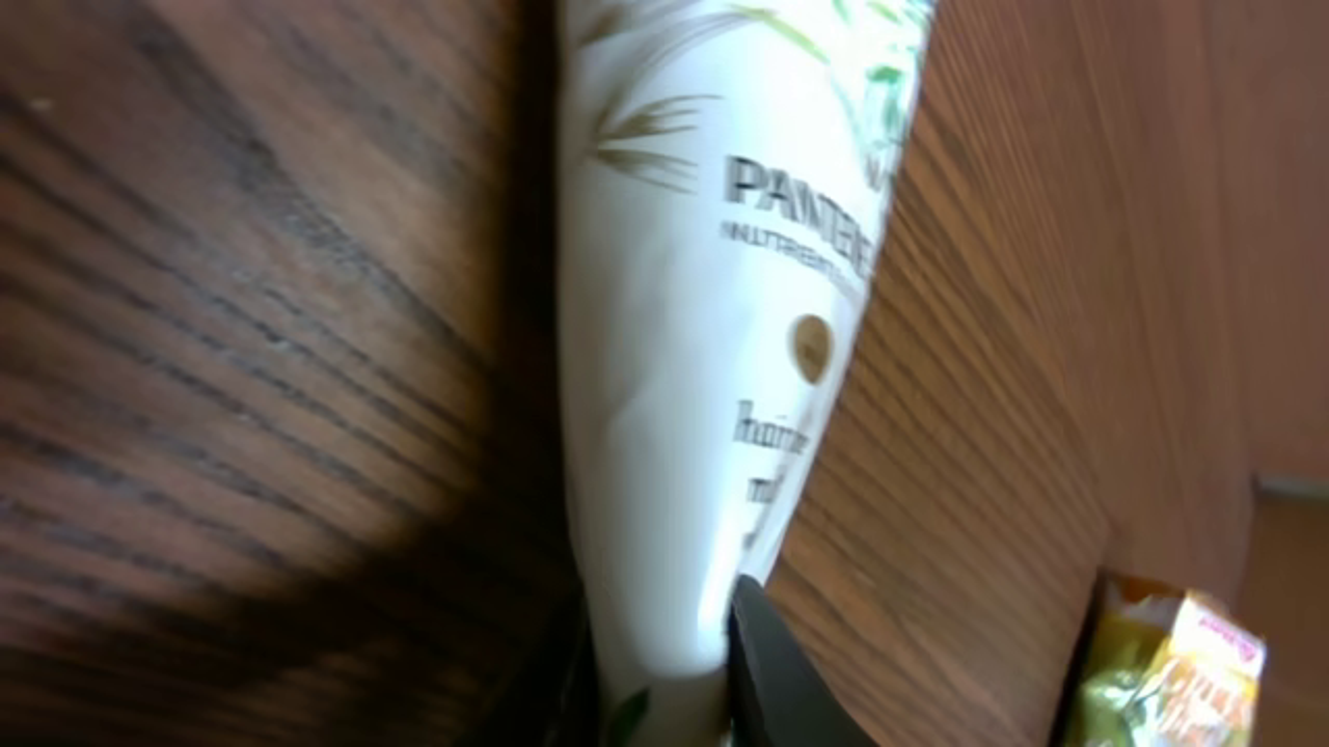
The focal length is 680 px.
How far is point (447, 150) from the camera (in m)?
0.099
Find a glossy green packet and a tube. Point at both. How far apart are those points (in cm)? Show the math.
Glossy green packet: at (1174, 662), depth ≈ 30.0 cm
Tube: at (736, 104), depth ≈ 8.5 cm
Difference in the image plane ≈ 27.7 cm
Depth difference = 30.0 - 8.5 = 21.5 cm
Total distance = √(difference in the image plane² + depth difference²) = √(27.7² + 21.5²) = 35.1 cm
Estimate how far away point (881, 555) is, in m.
0.196
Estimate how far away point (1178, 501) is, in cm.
46.5
